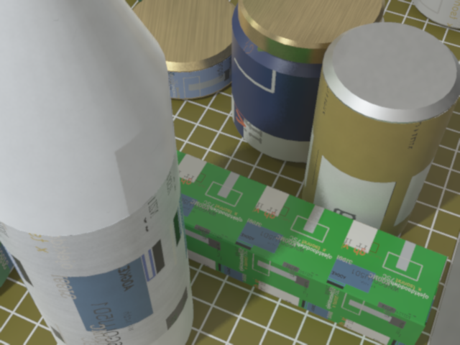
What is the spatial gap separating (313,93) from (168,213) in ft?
0.490

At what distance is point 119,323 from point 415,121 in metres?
0.158

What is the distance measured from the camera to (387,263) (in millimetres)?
342

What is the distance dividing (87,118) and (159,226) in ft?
0.234

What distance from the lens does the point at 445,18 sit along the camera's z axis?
494 millimetres

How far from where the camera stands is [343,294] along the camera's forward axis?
13.18 inches

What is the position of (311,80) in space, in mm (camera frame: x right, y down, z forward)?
(45, -50, 362)

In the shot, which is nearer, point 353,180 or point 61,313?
point 61,313

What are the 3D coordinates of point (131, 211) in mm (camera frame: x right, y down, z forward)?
(-34, 14, 228)

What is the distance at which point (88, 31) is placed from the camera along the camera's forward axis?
0.597 feet

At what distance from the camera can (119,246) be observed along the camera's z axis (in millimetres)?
238

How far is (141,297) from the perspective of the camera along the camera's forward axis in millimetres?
277

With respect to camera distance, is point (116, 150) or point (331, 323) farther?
point (331, 323)

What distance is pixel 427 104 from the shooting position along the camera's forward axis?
29.6 centimetres

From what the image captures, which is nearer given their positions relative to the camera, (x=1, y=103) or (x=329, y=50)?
(x=1, y=103)

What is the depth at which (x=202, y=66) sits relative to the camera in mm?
436

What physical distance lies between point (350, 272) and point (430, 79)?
0.105 metres
